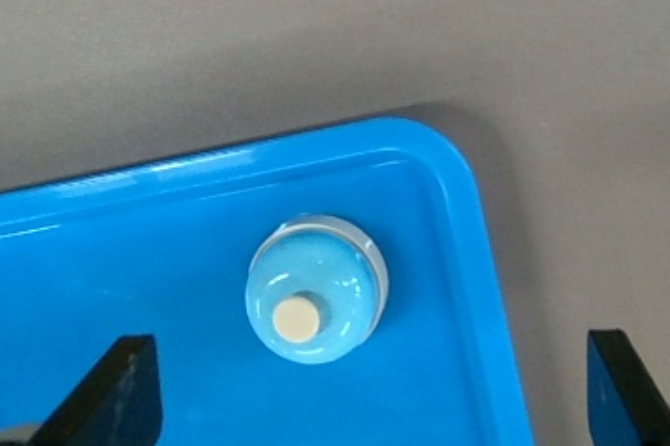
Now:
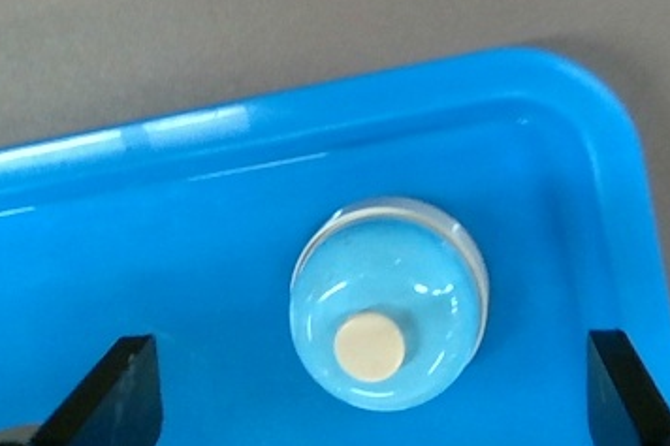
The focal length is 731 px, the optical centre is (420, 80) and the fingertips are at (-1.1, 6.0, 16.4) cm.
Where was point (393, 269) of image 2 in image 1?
[316, 267]
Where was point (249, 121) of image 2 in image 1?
[221, 164]
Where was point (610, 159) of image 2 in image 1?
[456, 196]
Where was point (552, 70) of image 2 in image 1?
[418, 135]
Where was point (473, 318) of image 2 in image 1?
[372, 301]
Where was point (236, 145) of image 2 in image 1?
[212, 181]
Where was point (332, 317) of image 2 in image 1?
[273, 298]
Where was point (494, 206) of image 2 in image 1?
[392, 223]
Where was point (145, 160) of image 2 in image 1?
[149, 191]
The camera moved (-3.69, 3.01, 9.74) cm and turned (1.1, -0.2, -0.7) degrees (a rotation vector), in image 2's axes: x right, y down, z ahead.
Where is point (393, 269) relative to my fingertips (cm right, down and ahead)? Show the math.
Match in image 1: (316, 267)
Lens distortion: small
Without the rotation = (316, 267) rotated by (-1.1, 0.2, 0.7) degrees = (316, 281)
Disparity in x = 316 − 393 = -77 px
Pixels from centre = 316 − 420 = -104 px
Depth = (focal length × move right − pixels from centre × move ahead) ÷ disparity = (731 × (-3.69) − (-104) × 9.74) ÷ (-77) = (-2697.39 − (-1012.96)) ÷ (-77) = -1684.43 ÷ (-77) = 21.9 cm
Right of the camera = (x − centre x) × depth ÷ focal length = (393 − 420) × 21.9 ÷ 731 = -0.8 cm
Down from the camera = (y − centre y) × depth ÷ focal length = (269 − 80) × 21.9 ÷ 731 = 5.7 cm
Offset = (right, down, depth) − fingertips = (-0.8, 5.7, 21.9) − (-1.1, 6.0, 16.4) = (0.3, -0.3, 5.5) cm
If I closed now, would that point be between the fingertips? no
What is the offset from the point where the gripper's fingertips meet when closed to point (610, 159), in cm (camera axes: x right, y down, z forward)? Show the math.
Match in image 1: (456, 196)
Lens distortion: small
Without the rotation = (456, 196) rotated by (-1.1, 0.2, 0.7) degrees = (457, 211)
Disparity in x = 457 − 610 = -153 px
Pixels from centre = 457 − 420 = 37 px
Depth = (focal length × move right − pixels from centre × move ahead) ÷ disparity = (731 × (-3.69) − 37 × 9.74) ÷ (-153) = (-2697.39 − 360.38) ÷ (-153) = -3057.77 ÷ (-153) = 20.0 cm
Right of the camera = (x − centre x) × depth ÷ focal length = (610 − 420) × 20.0 ÷ 731 = 5.2 cm
Down from the camera = (y − centre y) × depth ÷ focal length = (159 − 80) × 20.0 ÷ 731 = 2.2 cm
Offset = (right, down, depth) − fingertips = (5.2, 2.2, 20.0) − (-1.1, 6.0, 16.4) = (6.3, -3.8, 3.6) cm
If I closed now, would that point be between the fingertips? no
